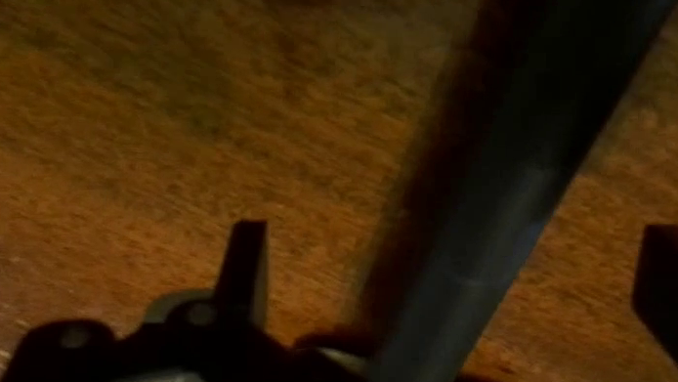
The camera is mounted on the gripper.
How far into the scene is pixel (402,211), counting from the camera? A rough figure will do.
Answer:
It's 20 cm away.
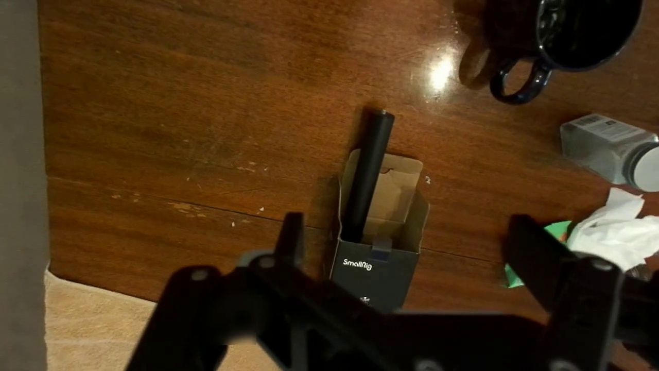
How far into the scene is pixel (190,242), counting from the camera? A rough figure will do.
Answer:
It's 46 cm away.
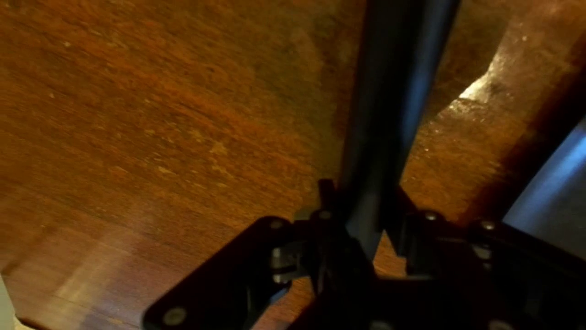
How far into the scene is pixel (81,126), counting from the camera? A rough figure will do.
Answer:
It's 22 cm away.
